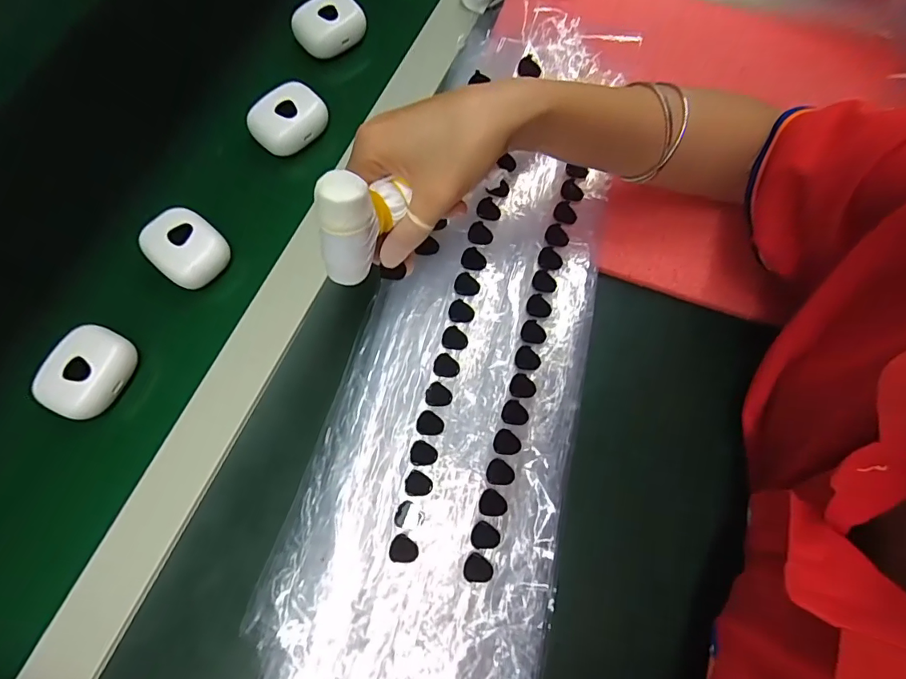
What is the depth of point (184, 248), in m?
0.33
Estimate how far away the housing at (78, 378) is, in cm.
30.8
